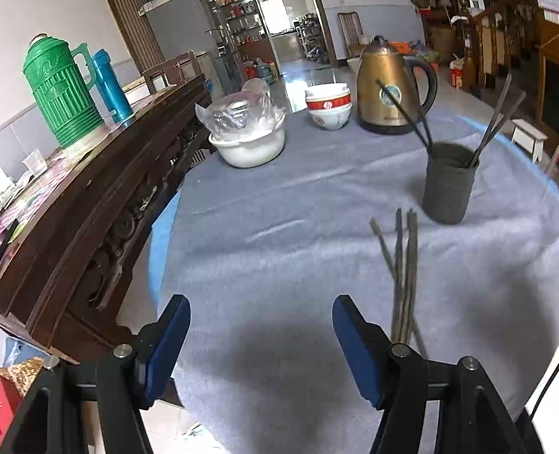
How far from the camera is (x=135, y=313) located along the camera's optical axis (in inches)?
15.51

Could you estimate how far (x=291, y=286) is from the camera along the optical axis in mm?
330

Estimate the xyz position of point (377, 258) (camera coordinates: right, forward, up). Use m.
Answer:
(0.132, 0.329, -0.041)

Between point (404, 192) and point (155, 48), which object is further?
point (155, 48)

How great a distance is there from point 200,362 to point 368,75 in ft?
2.071

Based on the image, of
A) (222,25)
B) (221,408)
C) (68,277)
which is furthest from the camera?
(222,25)

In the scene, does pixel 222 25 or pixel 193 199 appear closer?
pixel 193 199

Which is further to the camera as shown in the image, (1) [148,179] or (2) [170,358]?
(1) [148,179]

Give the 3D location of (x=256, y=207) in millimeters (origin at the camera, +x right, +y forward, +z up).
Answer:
(-41, 469, 36)

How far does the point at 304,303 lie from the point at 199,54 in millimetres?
2386

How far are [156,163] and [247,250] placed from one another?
351 mm

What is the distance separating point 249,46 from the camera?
3.605 meters

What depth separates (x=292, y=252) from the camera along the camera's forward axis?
14.69 inches

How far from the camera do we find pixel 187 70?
54.28 inches

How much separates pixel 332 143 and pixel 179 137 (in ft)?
1.443

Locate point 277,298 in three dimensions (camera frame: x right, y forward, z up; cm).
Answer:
(-0.2, 32.3, -9.1)

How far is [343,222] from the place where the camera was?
0.392 meters

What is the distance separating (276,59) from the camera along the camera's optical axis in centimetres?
381.1

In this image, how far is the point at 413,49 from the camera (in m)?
3.171

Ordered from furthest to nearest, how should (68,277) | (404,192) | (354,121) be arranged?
1. (354,121)
2. (404,192)
3. (68,277)

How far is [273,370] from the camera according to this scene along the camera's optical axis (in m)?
0.254

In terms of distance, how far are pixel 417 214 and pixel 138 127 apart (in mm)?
577

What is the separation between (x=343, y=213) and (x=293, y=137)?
327 millimetres
